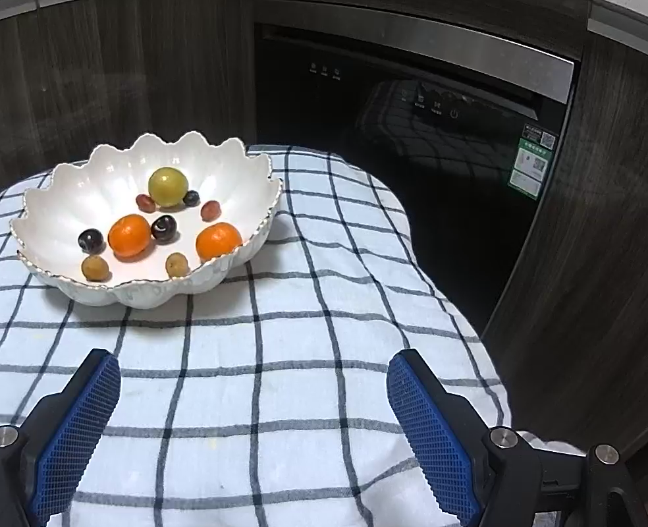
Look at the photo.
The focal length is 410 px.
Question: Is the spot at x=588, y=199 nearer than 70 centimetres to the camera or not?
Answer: yes

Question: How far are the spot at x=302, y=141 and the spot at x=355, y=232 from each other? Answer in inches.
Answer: 14.3 inches

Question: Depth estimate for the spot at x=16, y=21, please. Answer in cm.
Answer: 41.1 centimetres

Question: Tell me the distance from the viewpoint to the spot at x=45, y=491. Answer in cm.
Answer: 5.5 centimetres

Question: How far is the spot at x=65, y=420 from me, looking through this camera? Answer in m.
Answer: 0.071 metres

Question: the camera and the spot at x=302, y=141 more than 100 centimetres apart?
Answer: no

